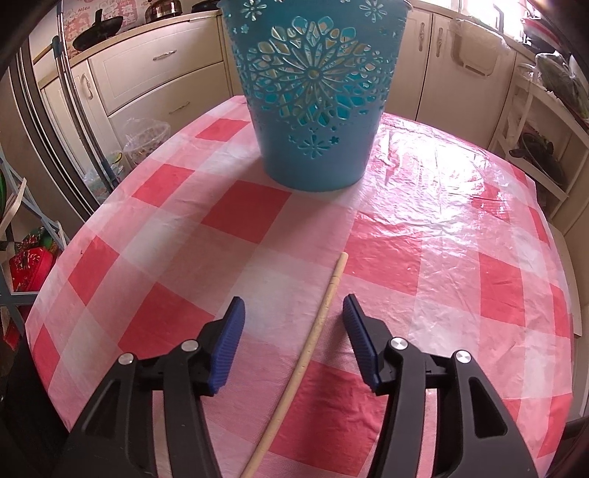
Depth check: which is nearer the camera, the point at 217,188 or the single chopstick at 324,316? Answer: the single chopstick at 324,316
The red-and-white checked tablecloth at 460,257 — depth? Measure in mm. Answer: 139 millimetres
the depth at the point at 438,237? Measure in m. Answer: 0.151 metres
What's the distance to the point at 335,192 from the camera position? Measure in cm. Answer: 18.3 centimetres
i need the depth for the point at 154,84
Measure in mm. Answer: 733 millimetres
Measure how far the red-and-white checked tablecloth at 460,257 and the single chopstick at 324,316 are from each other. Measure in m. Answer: 0.115 metres
